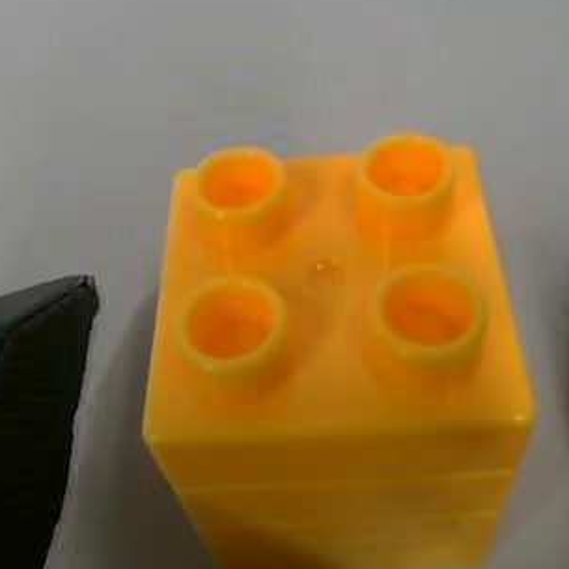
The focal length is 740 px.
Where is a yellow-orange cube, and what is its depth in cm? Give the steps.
Position in the image: (334, 426)
Edge pixels: (150, 367), (521, 347)
Size in the image = √((521 − 150)² + (367 − 347)²) = 372 px
Physical size ≈ 3.4 cm
Depth = focal length × physical size ÷ size in the image = 740 × 3.4 ÷ 372 = 6.8 cm
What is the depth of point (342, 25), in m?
0.146
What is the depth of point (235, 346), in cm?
7.2
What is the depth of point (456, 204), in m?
0.079
